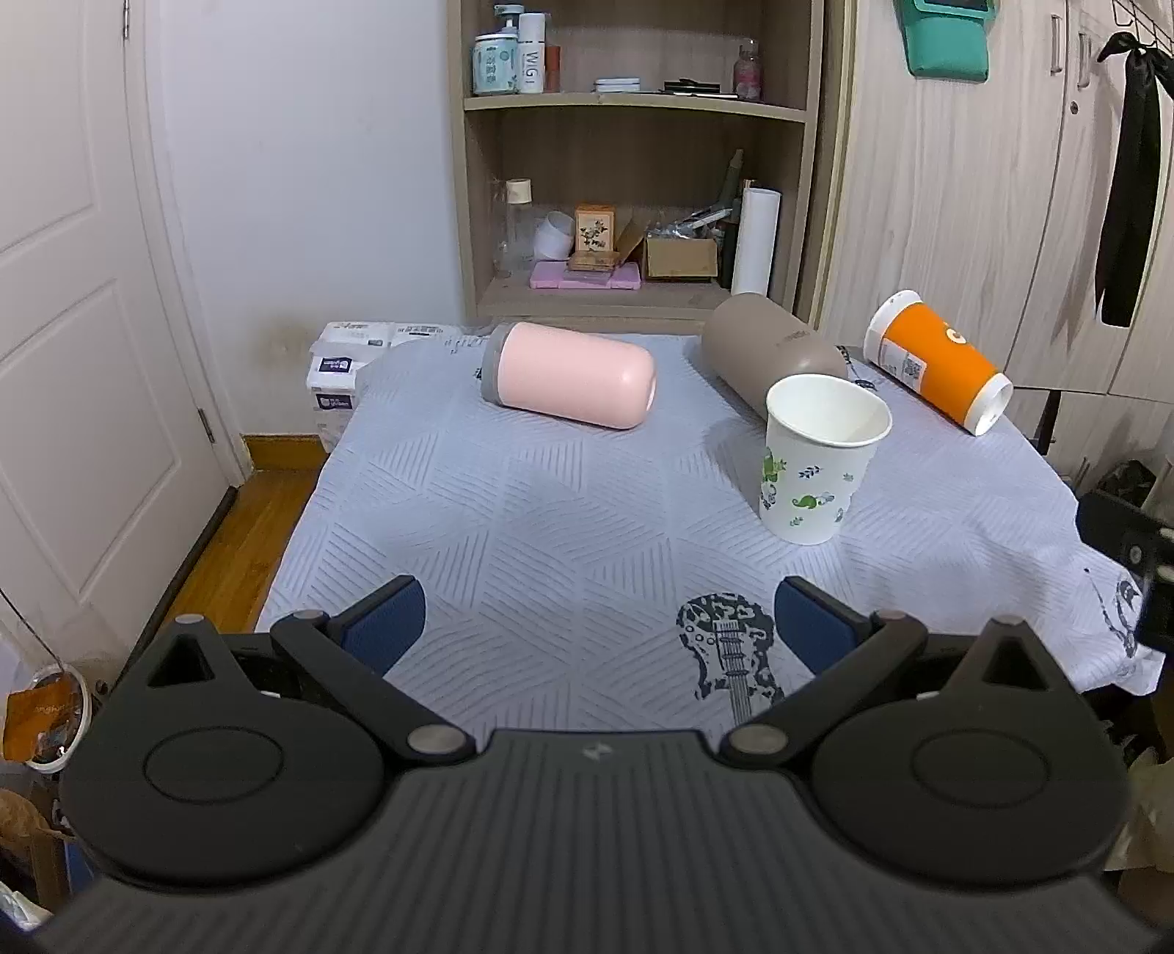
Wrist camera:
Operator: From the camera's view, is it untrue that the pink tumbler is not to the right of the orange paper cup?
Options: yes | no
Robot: no
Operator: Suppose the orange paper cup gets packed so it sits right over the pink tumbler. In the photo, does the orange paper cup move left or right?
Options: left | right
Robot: left
